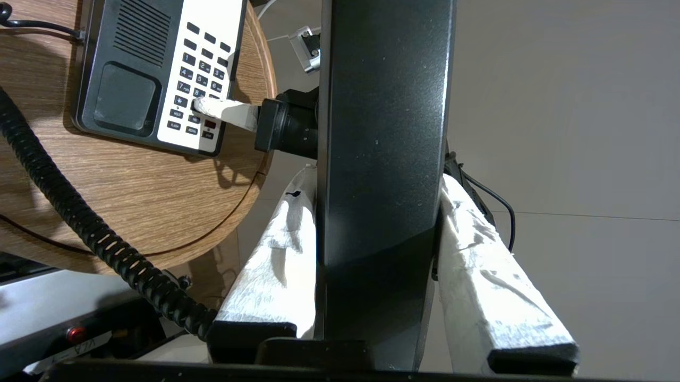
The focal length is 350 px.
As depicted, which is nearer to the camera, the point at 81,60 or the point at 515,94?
the point at 81,60

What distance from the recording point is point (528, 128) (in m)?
0.786

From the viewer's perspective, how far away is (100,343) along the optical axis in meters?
0.671

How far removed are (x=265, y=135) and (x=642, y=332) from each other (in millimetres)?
891

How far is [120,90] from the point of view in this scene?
32.4 cm

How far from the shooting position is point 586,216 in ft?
2.485

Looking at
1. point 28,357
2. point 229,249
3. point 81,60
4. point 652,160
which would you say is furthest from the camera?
point 229,249

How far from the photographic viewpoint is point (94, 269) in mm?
332

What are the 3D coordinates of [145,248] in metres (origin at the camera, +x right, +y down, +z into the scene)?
(-0.224, 0.059, 0.384)

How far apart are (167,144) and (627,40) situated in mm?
864

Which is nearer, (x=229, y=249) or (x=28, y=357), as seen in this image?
(x=28, y=357)

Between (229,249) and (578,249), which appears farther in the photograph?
(229,249)

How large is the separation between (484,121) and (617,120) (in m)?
0.259

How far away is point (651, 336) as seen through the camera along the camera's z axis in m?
0.727

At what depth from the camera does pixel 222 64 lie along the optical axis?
0.413 metres

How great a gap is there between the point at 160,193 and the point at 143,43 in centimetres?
16.4

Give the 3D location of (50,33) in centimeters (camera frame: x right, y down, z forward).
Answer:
(-25.9, -14.3, 29.9)

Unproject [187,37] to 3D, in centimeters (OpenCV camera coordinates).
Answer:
(-17.1, -17.2, 37.1)

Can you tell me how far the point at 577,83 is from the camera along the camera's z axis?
733 mm

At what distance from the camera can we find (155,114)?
1.165 ft

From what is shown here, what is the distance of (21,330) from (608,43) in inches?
47.37

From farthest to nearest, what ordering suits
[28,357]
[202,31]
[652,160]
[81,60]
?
[652,160] > [28,357] > [202,31] > [81,60]

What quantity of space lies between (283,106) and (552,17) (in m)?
0.704
